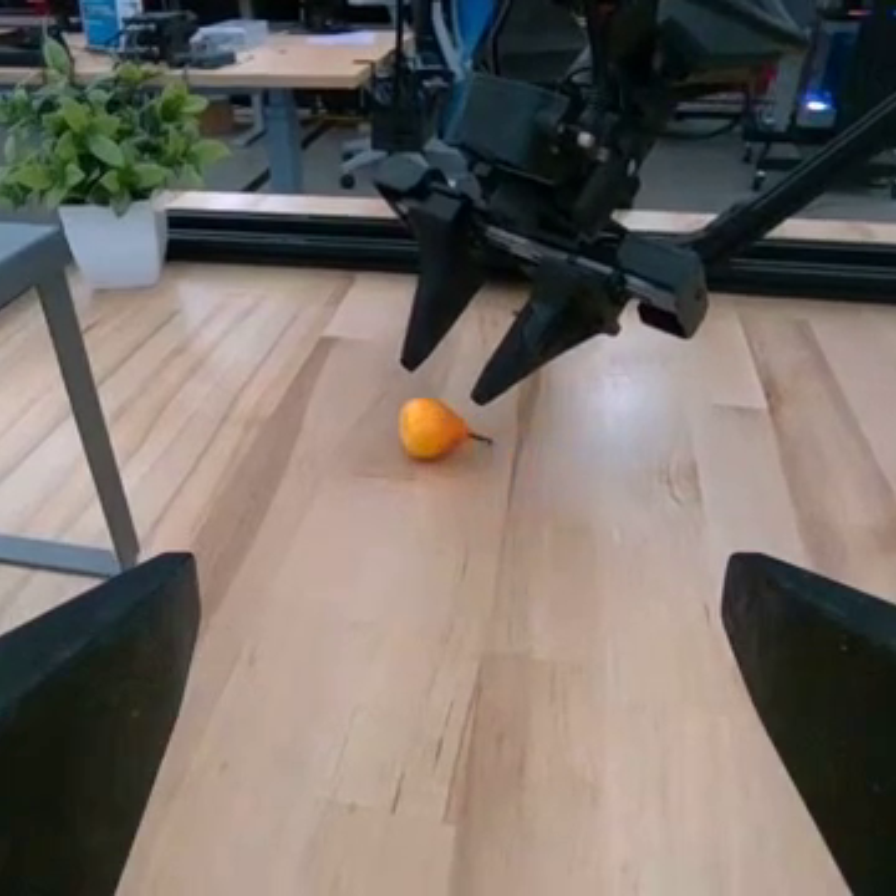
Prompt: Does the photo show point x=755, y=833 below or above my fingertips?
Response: below

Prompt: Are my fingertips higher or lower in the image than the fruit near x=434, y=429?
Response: lower

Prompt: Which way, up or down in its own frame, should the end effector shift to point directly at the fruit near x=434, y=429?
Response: down

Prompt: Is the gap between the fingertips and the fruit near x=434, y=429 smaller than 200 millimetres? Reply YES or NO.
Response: NO

